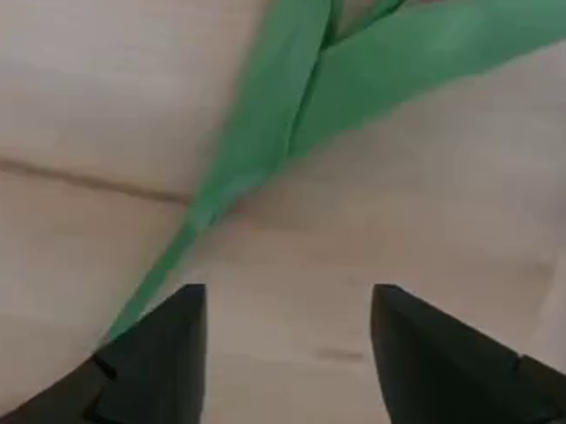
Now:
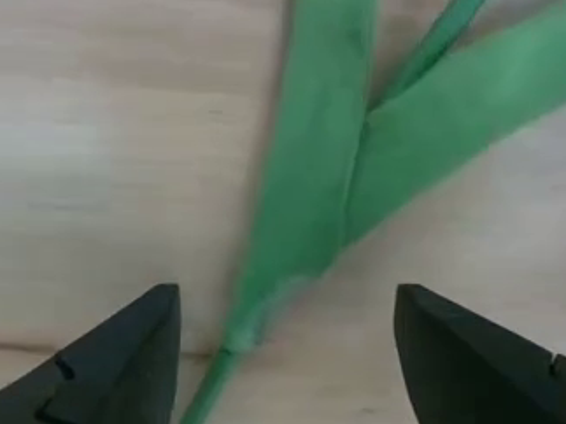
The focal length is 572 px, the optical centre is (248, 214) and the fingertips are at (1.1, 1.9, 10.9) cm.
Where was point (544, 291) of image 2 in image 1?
[512, 194]
